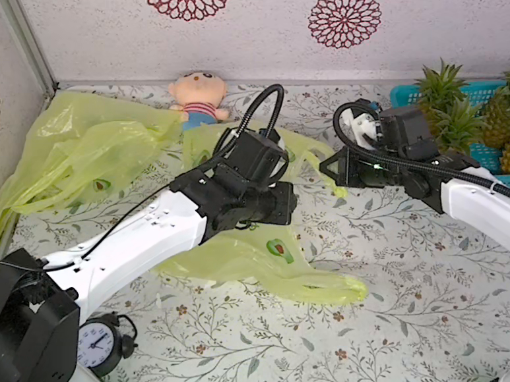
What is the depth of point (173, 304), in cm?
89.1
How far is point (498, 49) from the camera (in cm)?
121.5
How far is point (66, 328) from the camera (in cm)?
43.1
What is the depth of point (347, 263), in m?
0.941
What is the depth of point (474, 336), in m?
0.848
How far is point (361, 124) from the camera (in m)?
0.820
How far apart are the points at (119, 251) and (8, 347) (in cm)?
12.6
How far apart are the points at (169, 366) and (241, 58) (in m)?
0.718
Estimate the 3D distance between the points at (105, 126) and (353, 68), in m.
0.628
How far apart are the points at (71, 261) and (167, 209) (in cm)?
12.2
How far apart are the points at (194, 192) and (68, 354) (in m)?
0.216
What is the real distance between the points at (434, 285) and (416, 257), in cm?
6.0
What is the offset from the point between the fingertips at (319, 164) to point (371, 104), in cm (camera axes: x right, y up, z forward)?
7.8, 10.5, -6.3
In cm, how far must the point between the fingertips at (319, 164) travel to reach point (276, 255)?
17.6
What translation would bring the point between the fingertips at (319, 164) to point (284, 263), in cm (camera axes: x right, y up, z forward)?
-6.7, -15.9, -6.6
